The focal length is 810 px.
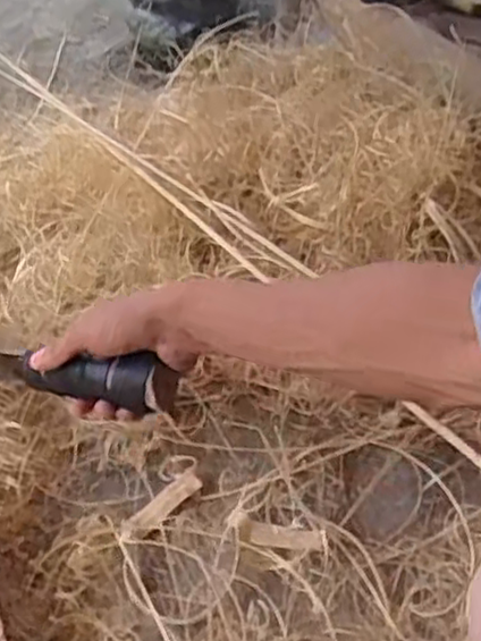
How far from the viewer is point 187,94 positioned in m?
0.933

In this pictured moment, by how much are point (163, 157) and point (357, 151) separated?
22.4 cm

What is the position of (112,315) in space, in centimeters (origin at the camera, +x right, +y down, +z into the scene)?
(-9.1, -0.4, 57.7)

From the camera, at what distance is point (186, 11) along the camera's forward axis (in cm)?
135.2

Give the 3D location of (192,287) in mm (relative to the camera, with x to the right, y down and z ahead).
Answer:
(-32, -22, 546)

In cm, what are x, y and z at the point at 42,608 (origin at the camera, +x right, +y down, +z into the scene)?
(-15.9, 23.0, 66.8)

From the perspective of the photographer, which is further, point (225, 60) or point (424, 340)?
point (225, 60)

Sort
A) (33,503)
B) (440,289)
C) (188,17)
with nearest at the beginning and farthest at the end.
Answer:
(440,289) < (33,503) < (188,17)

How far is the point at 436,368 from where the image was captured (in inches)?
16.94

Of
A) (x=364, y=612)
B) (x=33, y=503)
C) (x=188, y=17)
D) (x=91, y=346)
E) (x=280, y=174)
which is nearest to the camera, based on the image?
(x=91, y=346)

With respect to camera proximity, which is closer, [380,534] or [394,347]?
[394,347]

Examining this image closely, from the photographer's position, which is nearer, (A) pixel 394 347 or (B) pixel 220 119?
(A) pixel 394 347

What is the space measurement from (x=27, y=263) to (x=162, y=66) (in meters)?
0.672

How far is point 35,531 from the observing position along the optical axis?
72.6 cm

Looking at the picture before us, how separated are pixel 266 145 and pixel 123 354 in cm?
38.9

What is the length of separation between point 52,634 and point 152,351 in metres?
0.243

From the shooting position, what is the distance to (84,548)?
2.263ft

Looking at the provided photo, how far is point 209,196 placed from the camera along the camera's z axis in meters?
0.881

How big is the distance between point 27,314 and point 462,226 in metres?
0.447

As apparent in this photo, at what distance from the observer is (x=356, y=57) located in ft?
2.973

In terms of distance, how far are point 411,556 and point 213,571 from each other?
16.7cm

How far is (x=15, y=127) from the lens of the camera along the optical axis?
1.270 metres

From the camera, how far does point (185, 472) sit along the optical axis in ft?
2.452
